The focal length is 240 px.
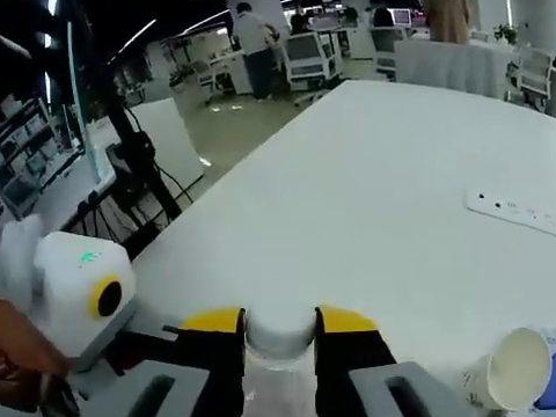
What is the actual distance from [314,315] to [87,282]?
0.109 meters

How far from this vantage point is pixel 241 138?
8.320ft

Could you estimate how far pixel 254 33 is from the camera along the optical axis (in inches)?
107.10

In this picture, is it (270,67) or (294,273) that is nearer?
(294,273)

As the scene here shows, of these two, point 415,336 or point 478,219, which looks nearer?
point 415,336

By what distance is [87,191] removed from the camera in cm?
28.6

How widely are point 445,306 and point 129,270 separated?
0.290 metres

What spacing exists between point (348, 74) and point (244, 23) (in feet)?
5.819

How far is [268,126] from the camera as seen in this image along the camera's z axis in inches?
102.07

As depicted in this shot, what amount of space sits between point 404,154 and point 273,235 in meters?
0.294

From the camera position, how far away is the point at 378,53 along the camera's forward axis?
2.092 m

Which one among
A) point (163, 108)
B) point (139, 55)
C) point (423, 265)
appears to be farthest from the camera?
point (139, 55)

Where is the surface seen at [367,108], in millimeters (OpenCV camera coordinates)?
(251, -276, 607)

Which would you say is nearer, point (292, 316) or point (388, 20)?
point (292, 316)

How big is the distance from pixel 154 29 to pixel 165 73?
1118 millimetres

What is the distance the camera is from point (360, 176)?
401mm

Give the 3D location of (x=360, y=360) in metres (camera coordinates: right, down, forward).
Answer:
(0.026, 0.049, 0.063)

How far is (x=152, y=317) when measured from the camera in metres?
0.155

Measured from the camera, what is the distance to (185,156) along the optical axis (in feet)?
6.147

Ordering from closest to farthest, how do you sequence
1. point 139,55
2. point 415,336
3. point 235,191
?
1. point 415,336
2. point 235,191
3. point 139,55

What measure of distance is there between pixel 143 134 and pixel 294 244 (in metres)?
0.377

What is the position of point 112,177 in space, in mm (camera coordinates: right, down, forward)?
(-250, -44, 308)

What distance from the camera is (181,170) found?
1876mm
